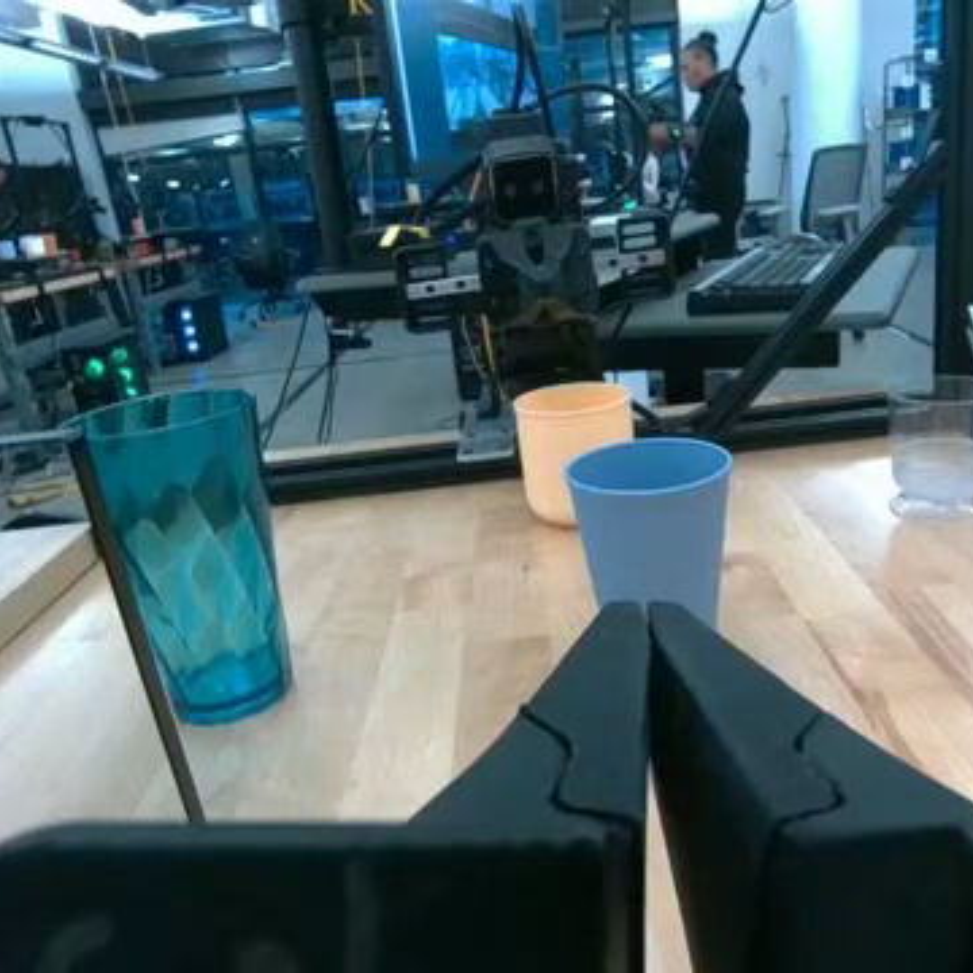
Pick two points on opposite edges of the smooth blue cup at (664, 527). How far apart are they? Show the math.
Physical size ≈ 6.8 cm
Opposite edges: (580, 520), (722, 533)
Size in the image = √((722 − 580)² + (533 − 520)²) = 143 px
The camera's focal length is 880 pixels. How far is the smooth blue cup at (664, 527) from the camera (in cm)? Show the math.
Depth = focal length × physical size ÷ size in the image = 880 × 6.8 ÷ 143 = 41.8 cm
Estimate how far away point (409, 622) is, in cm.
52.8
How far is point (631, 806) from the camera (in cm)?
6.1
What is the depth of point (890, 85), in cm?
480.5
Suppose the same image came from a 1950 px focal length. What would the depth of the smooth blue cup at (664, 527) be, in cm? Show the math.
Depth = focal length × physical size ÷ size in the image = 1950 × 6.8 ÷ 143 = 92.7 cm
